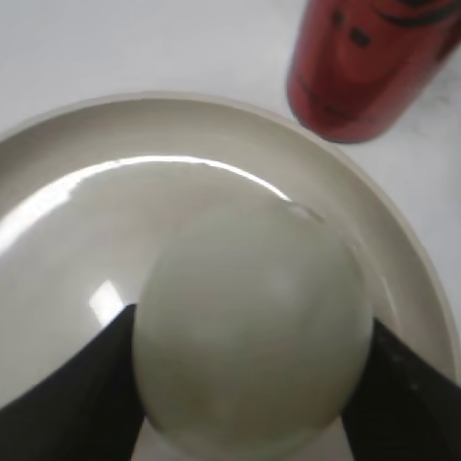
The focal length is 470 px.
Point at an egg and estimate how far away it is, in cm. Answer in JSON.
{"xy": [254, 331], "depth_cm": 8.9}
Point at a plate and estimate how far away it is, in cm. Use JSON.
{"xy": [12, 183], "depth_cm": 16.8}
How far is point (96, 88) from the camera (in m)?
0.199
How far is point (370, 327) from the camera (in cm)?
10.3
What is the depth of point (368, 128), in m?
0.182
